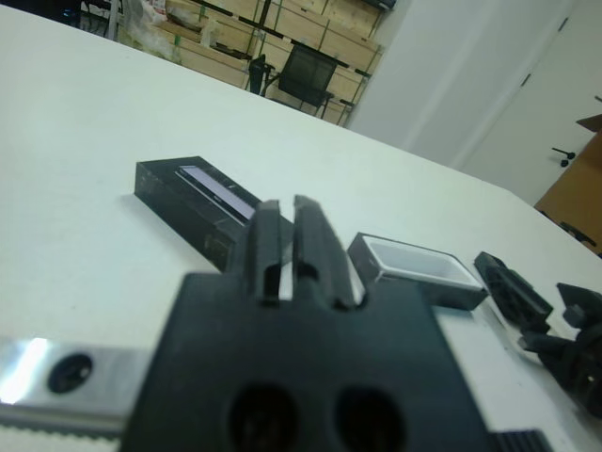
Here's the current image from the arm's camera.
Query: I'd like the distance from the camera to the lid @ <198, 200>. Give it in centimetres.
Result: 17.6 centimetres from the camera.
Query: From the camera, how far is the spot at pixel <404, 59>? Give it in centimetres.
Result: The depth is 252.3 centimetres.
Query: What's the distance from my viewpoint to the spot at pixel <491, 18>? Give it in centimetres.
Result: It's roughly 229.6 centimetres from the lens.
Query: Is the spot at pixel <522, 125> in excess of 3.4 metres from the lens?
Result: No.
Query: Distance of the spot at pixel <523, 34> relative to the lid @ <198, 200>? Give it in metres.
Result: Straight line: 3.439 metres.
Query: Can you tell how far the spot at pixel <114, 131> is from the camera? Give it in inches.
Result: Looks like 10.5 inches.
